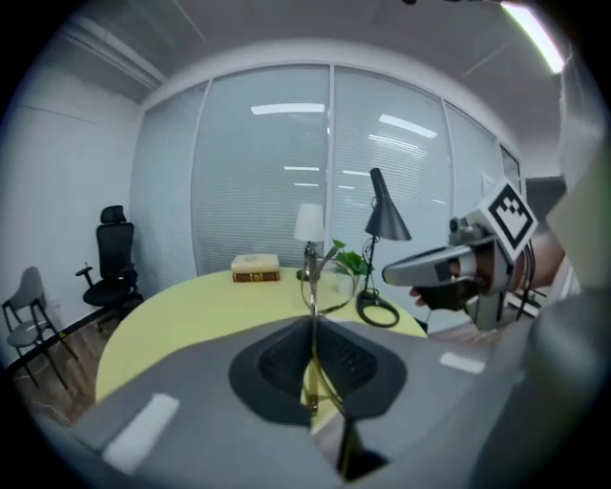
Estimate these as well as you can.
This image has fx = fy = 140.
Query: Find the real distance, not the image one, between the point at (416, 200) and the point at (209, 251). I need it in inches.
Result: 65.0 in.
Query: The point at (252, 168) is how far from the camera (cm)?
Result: 90.9 cm.
